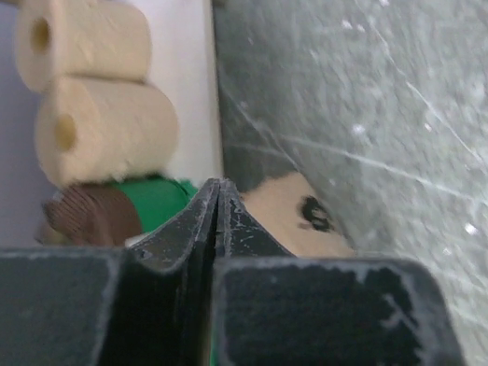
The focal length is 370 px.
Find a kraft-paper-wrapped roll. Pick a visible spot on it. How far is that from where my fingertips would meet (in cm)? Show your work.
Where the fingertips would meet: at (239, 190), depth ~ 14.9 cm
Kraft-paper-wrapped roll: at (72, 32), depth ~ 36.4 cm
Forward = object depth - fingertip depth = 36.4 - 14.9 = 21.5 cm
Right of the fingertips ~ -16.5 cm
Down from the fingertips ~ -13.1 cm
Straight-line distance = sqrt(forward**2 + right**2 + down**2) = sqrt(21.5**2 + (-16.5)**2 + (-13.1)**2) = 30.1 cm
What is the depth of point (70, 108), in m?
0.359
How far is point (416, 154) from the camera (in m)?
0.346
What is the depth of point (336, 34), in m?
0.383
